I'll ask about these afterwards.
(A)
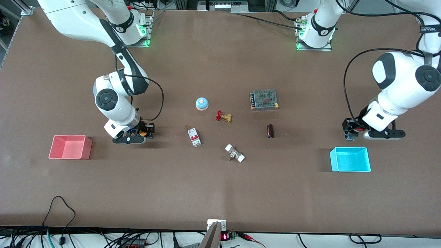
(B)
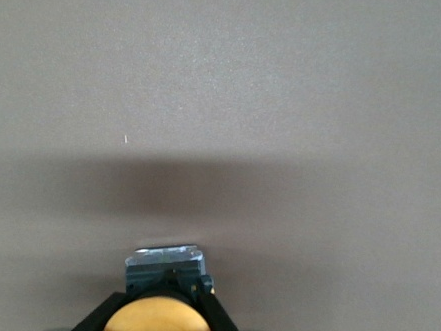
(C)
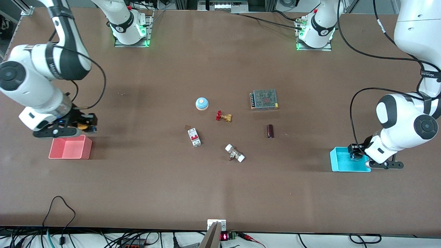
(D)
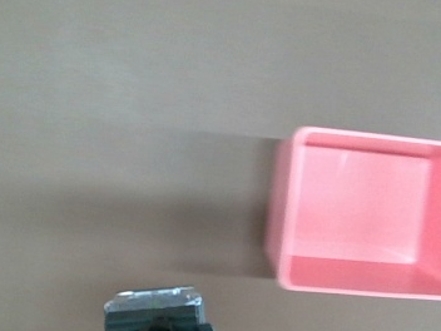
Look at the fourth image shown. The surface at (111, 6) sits 36.5 centimeters from the camera.
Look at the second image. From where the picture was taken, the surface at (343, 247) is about 20.7 centimeters away.
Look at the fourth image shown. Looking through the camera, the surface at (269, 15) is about 38.4 centimeters away.
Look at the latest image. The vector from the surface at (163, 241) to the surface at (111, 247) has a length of 4.2 centimeters.
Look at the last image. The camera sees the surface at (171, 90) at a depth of 37.5 centimeters.
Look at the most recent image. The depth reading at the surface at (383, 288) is 35.0 centimeters.
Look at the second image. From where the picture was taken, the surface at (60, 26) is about 18.7 centimeters away.
